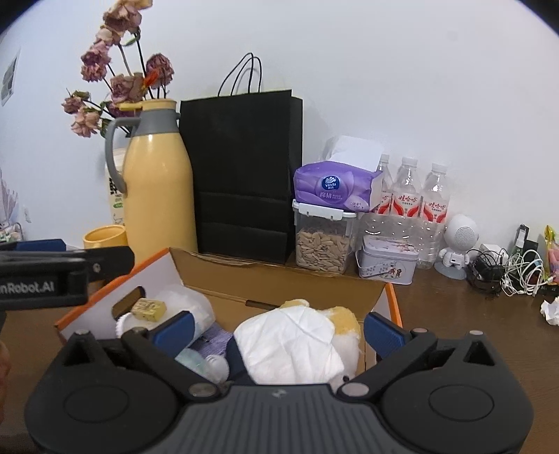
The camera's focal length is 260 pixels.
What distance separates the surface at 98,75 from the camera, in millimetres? around 383 mm
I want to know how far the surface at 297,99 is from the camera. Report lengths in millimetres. around 442 mm
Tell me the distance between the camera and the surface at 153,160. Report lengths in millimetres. around 368 mm
